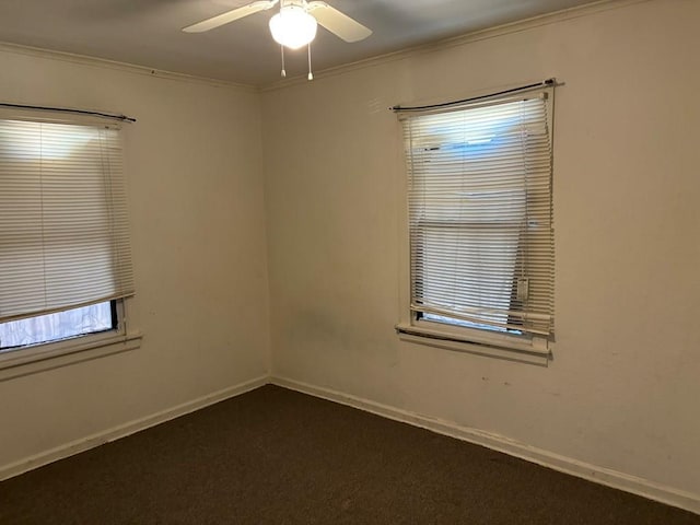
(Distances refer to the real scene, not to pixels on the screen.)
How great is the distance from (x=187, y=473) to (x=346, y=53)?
2.63m

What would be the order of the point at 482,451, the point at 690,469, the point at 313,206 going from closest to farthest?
the point at 690,469 < the point at 482,451 < the point at 313,206

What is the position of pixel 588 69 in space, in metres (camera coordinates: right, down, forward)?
(1.17, -0.95, 2.55)

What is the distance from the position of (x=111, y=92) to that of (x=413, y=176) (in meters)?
1.96

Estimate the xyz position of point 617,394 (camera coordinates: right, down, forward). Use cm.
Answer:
(135, 66, 262)

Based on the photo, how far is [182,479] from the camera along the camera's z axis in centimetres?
284

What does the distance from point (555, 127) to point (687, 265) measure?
91 centimetres

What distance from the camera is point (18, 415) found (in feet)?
9.64

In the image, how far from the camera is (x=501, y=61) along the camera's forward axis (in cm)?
282

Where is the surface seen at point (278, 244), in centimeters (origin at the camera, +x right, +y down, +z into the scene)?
(-57, -14, 411)

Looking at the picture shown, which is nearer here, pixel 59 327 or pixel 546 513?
pixel 546 513

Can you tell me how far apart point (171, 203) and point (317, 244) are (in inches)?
41.7

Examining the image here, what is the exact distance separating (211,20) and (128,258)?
6.13 ft

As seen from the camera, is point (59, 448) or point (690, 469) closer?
point (690, 469)

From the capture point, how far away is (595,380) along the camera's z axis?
8.80 ft

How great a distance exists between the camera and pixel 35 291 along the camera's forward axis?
294 centimetres

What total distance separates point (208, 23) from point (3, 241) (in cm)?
177

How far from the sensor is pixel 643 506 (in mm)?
2488

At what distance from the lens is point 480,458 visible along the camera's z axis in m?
2.97

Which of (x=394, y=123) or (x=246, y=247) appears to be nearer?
(x=394, y=123)

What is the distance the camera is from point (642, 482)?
2578mm

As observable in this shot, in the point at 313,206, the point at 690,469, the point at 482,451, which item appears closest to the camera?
the point at 690,469

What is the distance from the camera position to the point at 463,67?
2.96m
